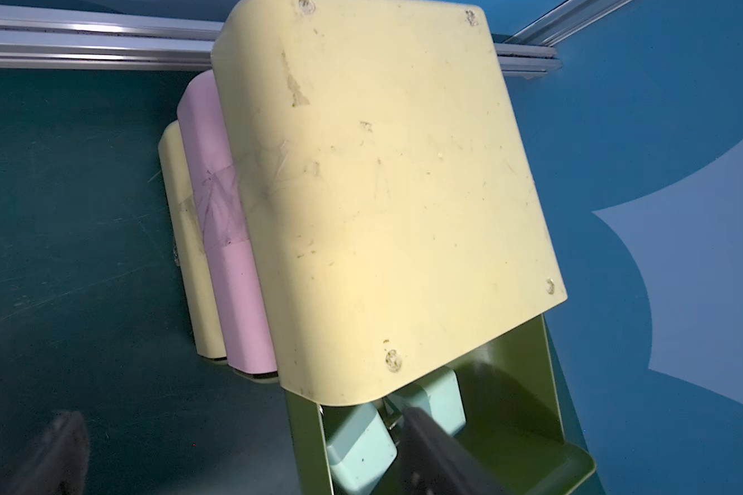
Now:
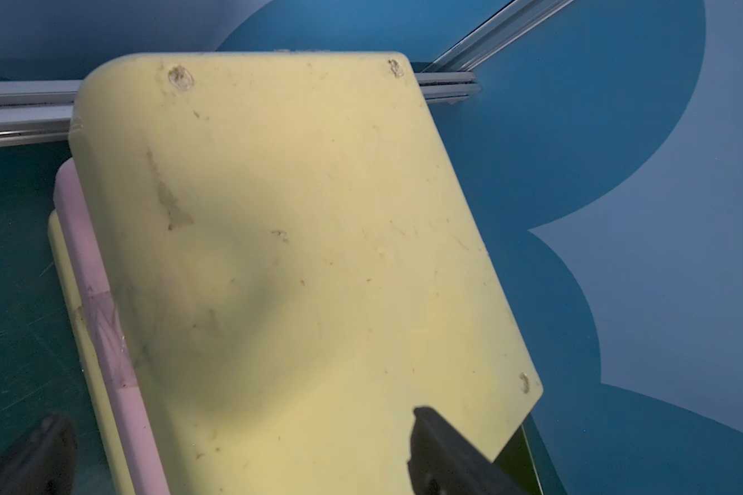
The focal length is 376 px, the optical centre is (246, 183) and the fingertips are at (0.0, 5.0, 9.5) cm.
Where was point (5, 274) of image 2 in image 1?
[124, 175]
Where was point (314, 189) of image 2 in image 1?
[394, 99]
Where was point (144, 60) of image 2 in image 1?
out of view
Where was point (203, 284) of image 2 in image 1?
[312, 145]
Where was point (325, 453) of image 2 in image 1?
[385, 273]
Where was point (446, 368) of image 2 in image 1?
[483, 252]
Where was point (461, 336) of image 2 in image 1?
[499, 234]
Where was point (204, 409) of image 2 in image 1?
[306, 225]
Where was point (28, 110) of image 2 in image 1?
[159, 41]
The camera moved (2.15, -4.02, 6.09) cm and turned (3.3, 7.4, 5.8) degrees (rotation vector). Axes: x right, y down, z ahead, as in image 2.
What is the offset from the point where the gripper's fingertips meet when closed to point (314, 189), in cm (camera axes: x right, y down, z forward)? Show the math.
In image 1: (394, 99)
Lens distortion: small, but non-square pixels can throw off triangulation
Estimated depth ≈ 16.0 cm
Right of the camera = (x - centre x) · depth / focal length = (314 - 246) · 16.0 / 376 = 2.9 cm
Down from the camera = (y - centre y) · depth / focal length = (189 - 183) · 16.0 / 376 = 0.3 cm
From the fingertips = (right, down, depth) - fingertips = (2.9, 0.3, 16.0) - (0.0, 5.0, 9.5) = (2.9, -4.7, 6.5) cm
Between the fingers? no
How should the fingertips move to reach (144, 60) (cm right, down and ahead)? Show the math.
In image 1: out of view, so can't triangulate
Estimated depth ≈ 13.6 cm
Right of the camera ≈ -3.7 cm
Down from the camera ≈ -4.2 cm
From the fingertips = (right, down, depth) - fingertips = (-3.7, -4.2, 13.6) - (0.0, 5.0, 9.5) = (-3.7, -9.2, 4.1) cm
Between the fingers? no
